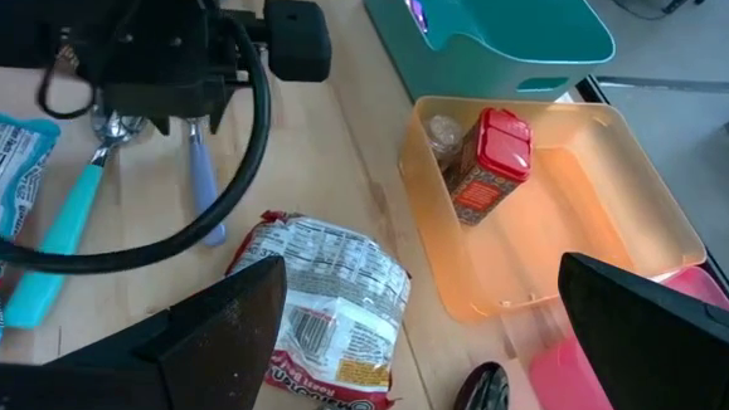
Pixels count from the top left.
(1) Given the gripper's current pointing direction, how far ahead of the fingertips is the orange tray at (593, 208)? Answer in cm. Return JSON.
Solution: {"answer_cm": 32.7}
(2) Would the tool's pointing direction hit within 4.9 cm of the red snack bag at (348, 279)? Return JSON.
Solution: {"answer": false}
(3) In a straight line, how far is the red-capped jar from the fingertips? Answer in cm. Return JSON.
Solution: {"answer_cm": 22.1}
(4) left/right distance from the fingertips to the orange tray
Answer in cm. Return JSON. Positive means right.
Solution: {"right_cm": 20.7}
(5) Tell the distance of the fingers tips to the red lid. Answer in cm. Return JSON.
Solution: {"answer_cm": 24.9}
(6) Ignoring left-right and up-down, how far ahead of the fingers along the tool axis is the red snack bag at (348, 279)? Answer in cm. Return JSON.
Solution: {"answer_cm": 13.6}
